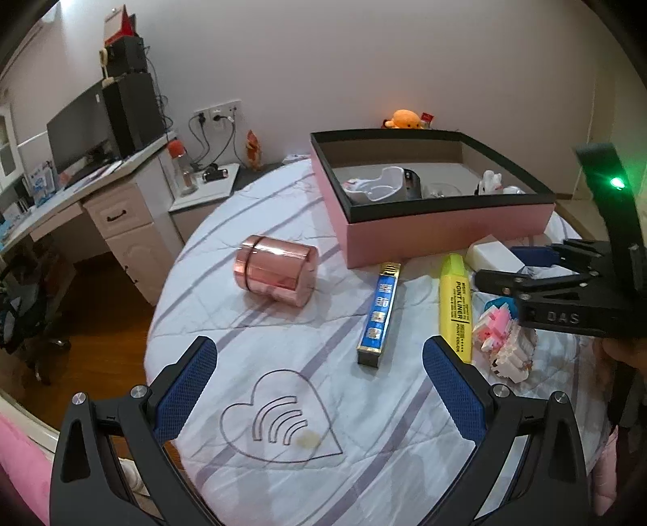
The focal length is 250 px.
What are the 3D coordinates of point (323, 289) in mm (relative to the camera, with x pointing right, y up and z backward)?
(5, -18, -194)

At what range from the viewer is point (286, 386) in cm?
13.7

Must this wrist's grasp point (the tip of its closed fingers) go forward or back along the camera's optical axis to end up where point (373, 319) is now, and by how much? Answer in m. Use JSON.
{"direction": "forward", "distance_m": 0.020}

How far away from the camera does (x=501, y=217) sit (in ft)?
0.641

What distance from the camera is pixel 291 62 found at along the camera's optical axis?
893 mm

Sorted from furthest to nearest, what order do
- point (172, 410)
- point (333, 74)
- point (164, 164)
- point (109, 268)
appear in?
1. point (109, 268)
2. point (333, 74)
3. point (164, 164)
4. point (172, 410)

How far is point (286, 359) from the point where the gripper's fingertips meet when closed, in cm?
3.8

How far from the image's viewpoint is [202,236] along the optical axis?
261 millimetres

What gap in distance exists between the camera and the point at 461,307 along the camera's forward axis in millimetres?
155

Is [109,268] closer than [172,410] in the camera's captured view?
No

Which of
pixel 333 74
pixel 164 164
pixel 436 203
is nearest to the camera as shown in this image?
pixel 436 203

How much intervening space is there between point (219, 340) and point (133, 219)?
2.957 ft

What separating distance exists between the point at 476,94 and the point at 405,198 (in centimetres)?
161.7

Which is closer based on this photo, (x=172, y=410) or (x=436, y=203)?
(x=172, y=410)

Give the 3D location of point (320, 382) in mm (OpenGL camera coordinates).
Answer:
(2, -70, -138)

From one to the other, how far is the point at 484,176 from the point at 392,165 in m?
0.158

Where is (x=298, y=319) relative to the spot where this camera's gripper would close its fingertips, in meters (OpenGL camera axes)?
(-0.013, -0.003, -0.044)

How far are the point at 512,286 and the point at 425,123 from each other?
4.531 ft

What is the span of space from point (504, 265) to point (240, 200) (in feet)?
1.017

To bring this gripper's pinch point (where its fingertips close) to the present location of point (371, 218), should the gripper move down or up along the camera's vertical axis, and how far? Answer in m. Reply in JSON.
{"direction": "up", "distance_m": 0.070}

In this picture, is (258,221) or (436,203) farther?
(258,221)

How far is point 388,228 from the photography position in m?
0.188

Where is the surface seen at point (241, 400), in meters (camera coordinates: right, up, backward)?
(-0.046, -0.081, -0.130)

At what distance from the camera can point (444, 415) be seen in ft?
0.368

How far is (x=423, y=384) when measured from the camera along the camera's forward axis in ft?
0.425

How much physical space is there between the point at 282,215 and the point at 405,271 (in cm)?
14.9

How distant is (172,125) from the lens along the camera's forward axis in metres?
0.980
